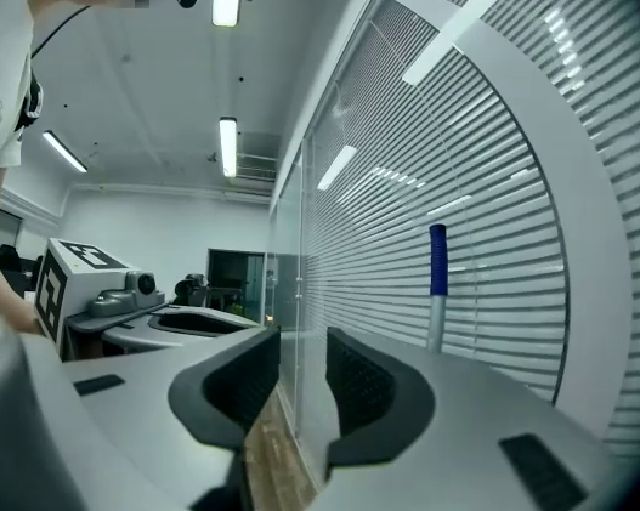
Say the depth of the spot at pixel x=451, y=182. Tell me briefly.
=> Roughly 340 mm.
Say the depth of the spot at pixel x=320, y=242. Tell me briefly.
=> Roughly 1040 mm.
Say the depth of the spot at pixel x=271, y=197. Tell me briefly.
=> Roughly 3903 mm.
Say the depth of the spot at pixel x=285, y=75. Tell me briefly.
=> Roughly 1834 mm.
Say the depth of the spot at pixel x=316, y=225. Tell me briefly.
=> Roughly 1119 mm.
Say the depth of the spot at pixel x=237, y=81. Tell me briefly.
=> Roughly 1781 mm.
